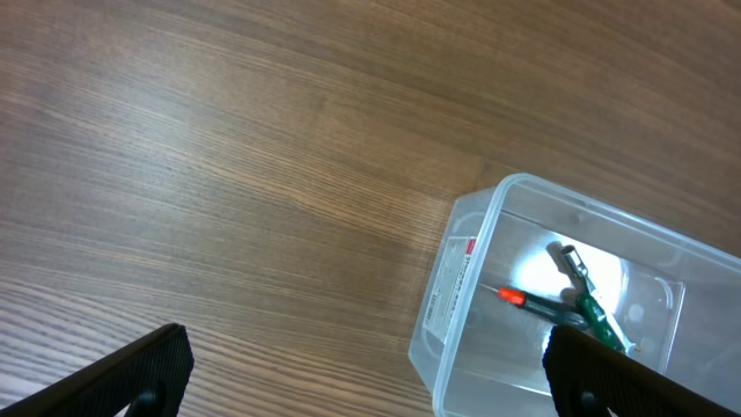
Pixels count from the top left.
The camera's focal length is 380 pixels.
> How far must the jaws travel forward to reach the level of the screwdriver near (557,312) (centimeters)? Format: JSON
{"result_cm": 21.9}
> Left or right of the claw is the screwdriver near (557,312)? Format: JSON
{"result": "right"}
